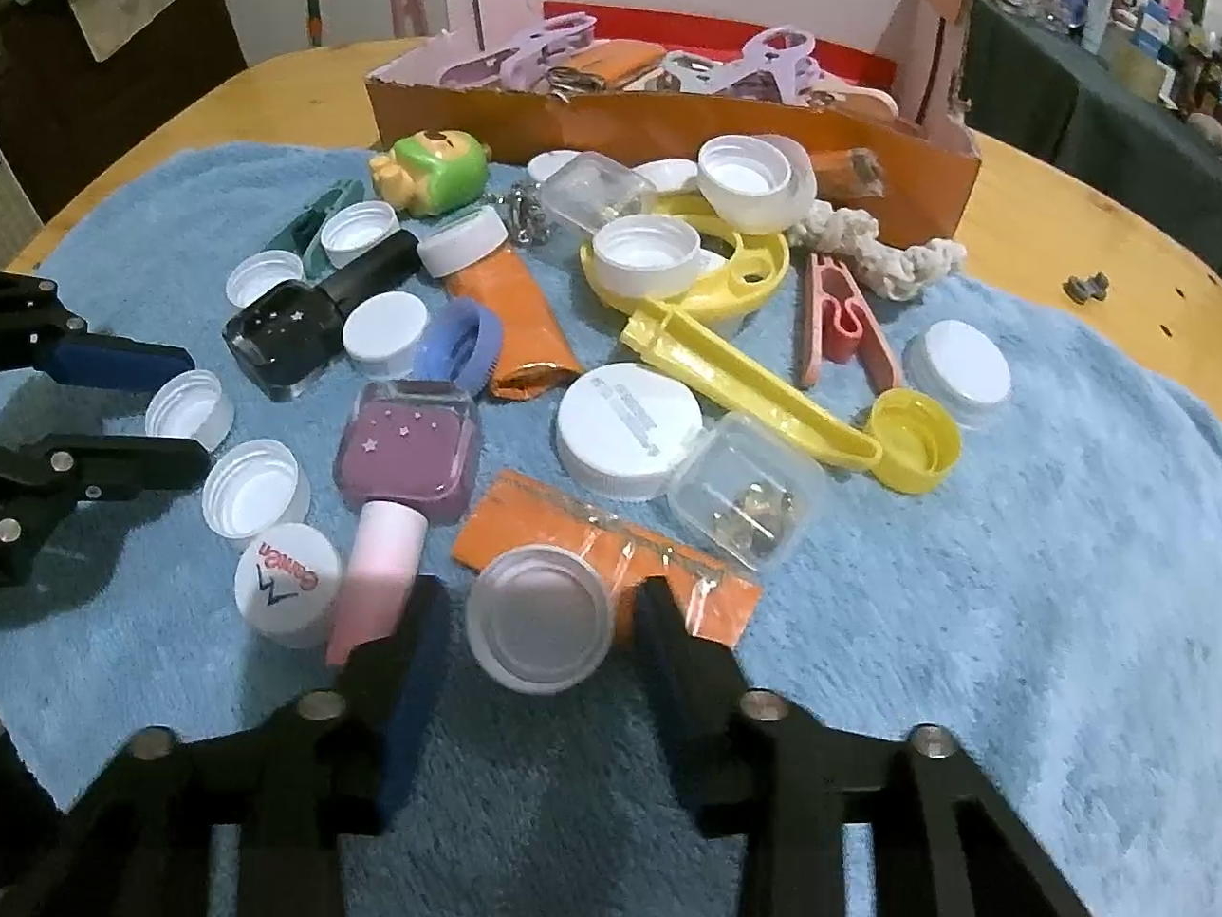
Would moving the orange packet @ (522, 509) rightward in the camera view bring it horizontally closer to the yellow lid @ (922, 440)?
Yes.
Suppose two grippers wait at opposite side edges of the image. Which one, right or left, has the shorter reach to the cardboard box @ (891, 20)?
Right.
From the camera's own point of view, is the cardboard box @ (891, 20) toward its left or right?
Right.
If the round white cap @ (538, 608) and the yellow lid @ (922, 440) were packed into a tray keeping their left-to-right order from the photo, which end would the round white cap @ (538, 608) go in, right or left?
Left.
